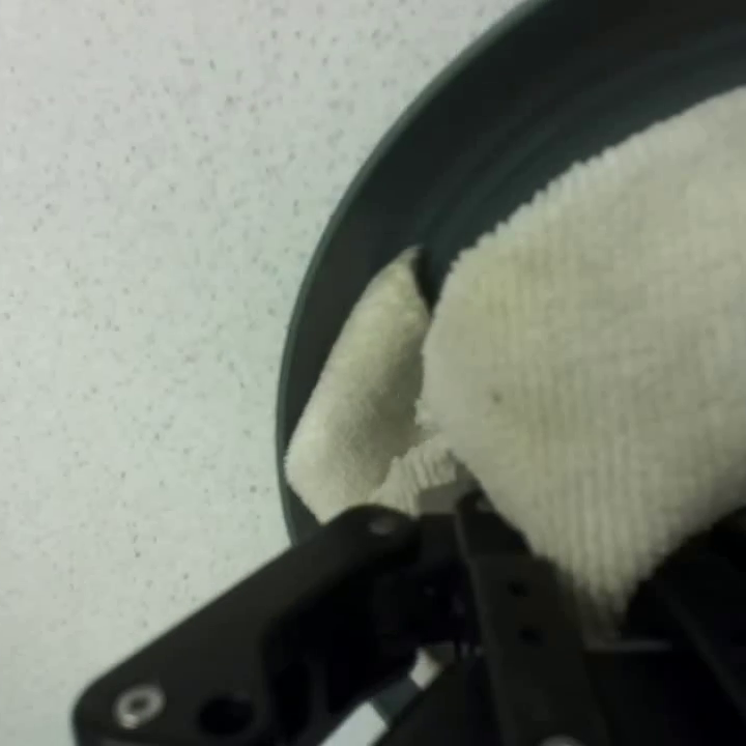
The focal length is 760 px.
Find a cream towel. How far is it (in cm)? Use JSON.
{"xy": [647, 320], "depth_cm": 11.8}
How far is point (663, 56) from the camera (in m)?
0.15
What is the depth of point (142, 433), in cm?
26.2
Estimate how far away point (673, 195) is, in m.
0.12
